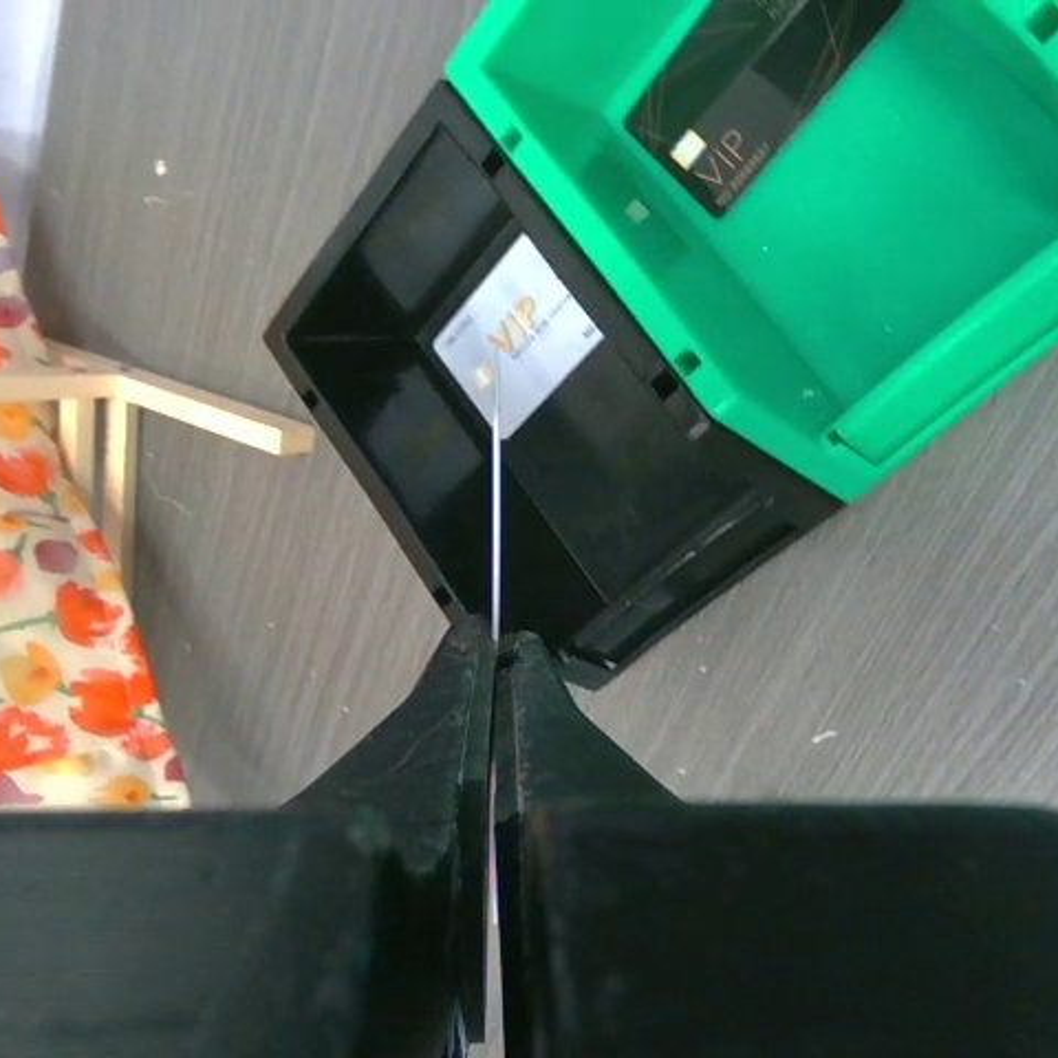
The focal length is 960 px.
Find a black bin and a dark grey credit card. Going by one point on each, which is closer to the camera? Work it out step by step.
Black bin: pixel (649, 505), depth ~ 36.5 cm
Dark grey credit card: pixel (765, 54), depth ~ 31.5 cm
Compare the depths: 31.5 < 36.5
Closer to the camera: dark grey credit card
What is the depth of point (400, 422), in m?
0.369
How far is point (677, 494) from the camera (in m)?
0.359
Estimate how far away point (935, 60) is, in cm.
29.0
